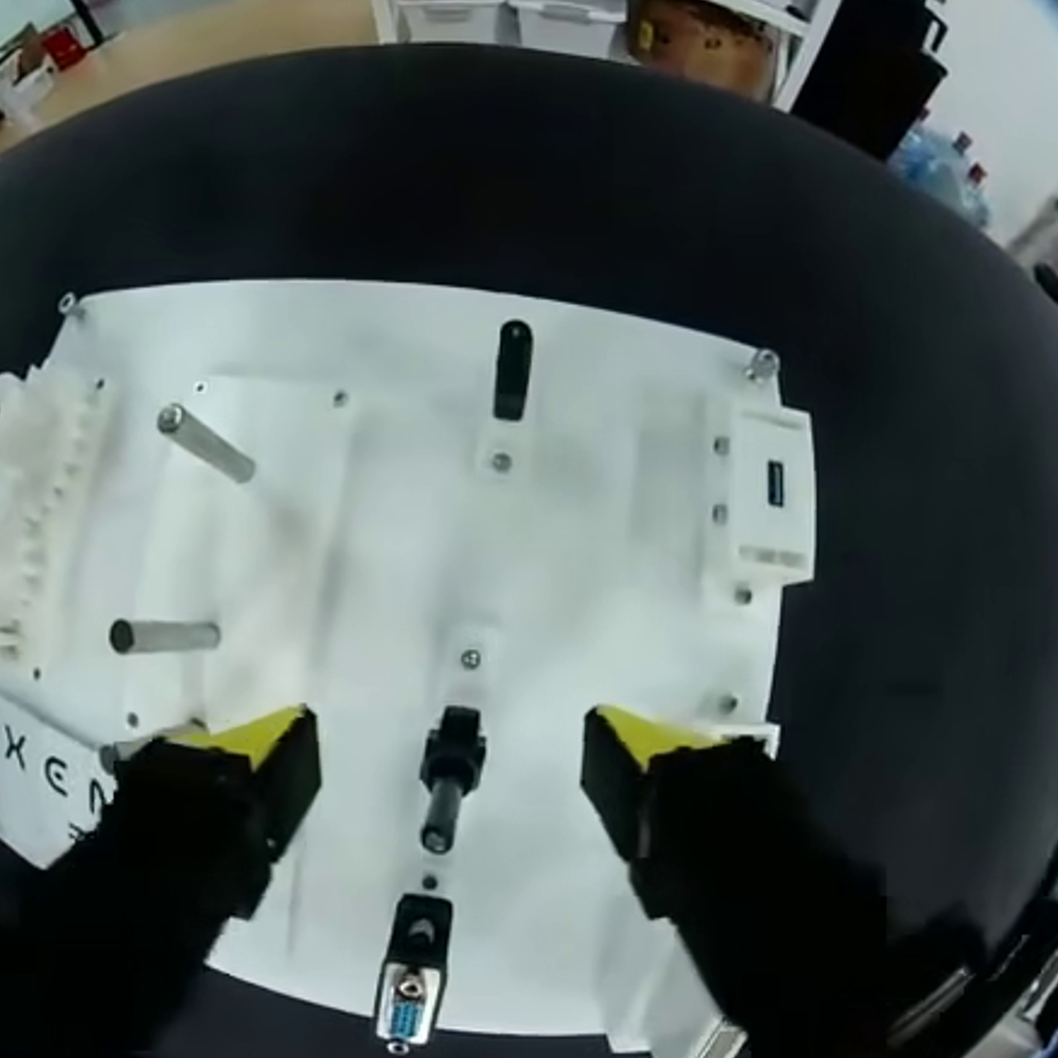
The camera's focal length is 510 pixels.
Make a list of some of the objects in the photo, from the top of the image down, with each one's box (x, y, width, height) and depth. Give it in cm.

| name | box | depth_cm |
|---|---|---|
| metal standoff rod | [157, 403, 99, 80] | 9.8 |
| metal standoff rod | [109, 618, 111, 37] | 9.1 |

